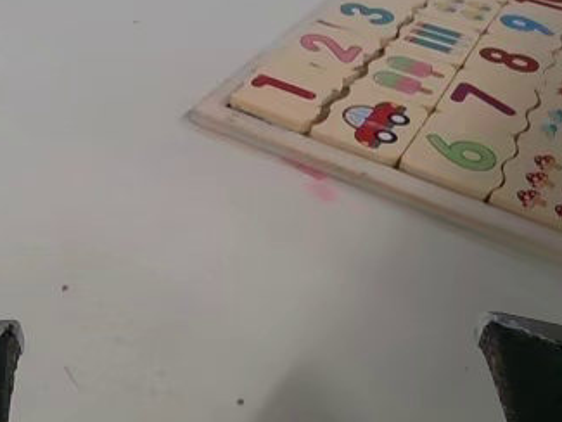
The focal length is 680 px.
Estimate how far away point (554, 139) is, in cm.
21.6
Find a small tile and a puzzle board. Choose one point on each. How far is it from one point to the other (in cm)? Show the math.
Small tile: at (452, 156), depth ~ 20.4 cm
Puzzle board: at (483, 95), depth ~ 23.3 cm
Difference across the image ~ 3.4 cm
Depth difference = 23.3 - 20.4 = 2.9 cm
Straight-line distance = sqrt(difference across the image**2 + depth difference**2) = sqrt(3.4**2 + 2.9**2) = 4.5 cm
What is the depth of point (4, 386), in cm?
9.4
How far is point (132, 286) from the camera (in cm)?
16.0
